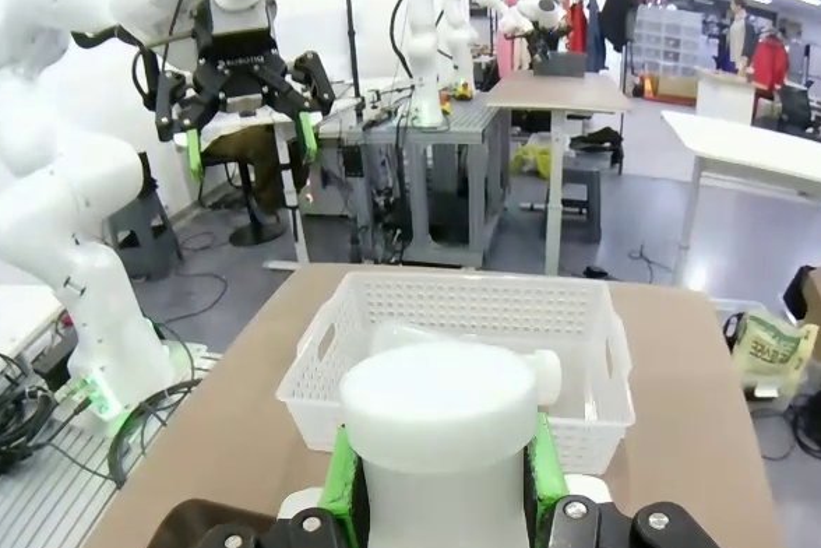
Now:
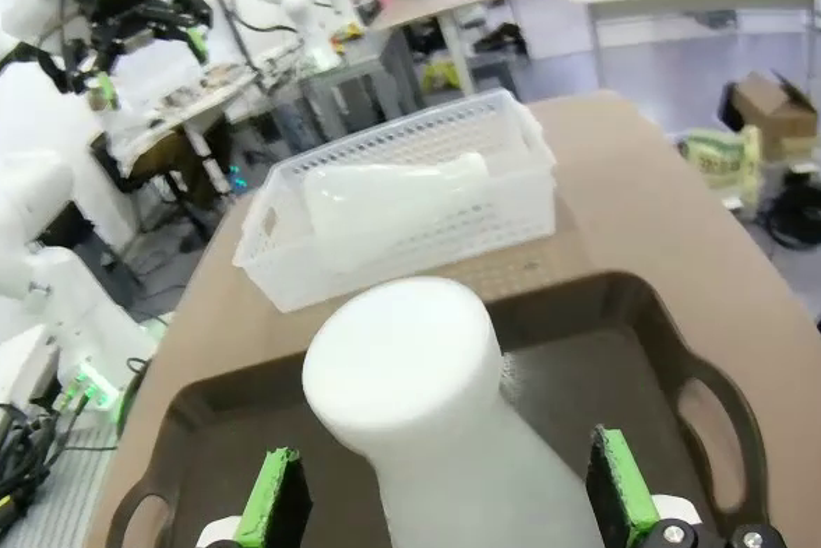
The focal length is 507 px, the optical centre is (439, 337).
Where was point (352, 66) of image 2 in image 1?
[453, 131]
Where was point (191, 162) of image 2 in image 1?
[269, 163]
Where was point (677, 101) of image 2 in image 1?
[749, 263]
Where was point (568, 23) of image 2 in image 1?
[667, 145]
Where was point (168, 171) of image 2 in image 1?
[244, 162]
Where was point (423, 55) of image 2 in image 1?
[521, 131]
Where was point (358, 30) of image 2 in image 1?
[469, 91]
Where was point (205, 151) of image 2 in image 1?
[285, 160]
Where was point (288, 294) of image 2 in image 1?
[320, 435]
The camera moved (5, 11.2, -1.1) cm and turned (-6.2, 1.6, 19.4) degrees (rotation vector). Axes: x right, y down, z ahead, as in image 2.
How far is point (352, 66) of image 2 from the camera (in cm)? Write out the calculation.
Match in image 1: (453, 131)
Lens distortion: too large to triangulate
Depth ≈ 187.8 cm
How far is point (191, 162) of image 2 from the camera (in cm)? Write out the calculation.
Match in image 1: (269, 163)
Lens distortion: too large to triangulate
Depth ≈ 248.8 cm
